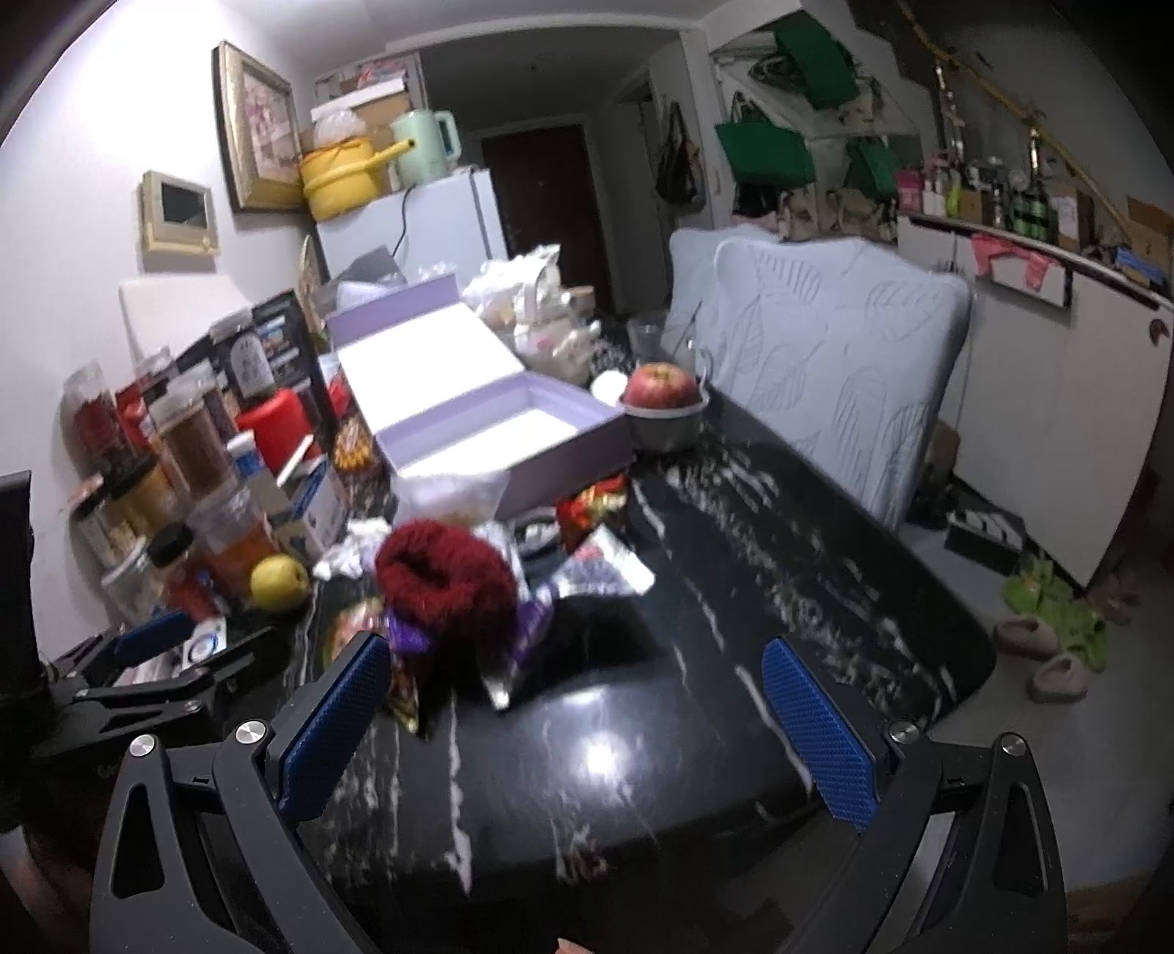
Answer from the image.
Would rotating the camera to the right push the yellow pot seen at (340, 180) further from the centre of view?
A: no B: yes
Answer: B
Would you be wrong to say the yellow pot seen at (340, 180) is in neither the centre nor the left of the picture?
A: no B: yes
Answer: B
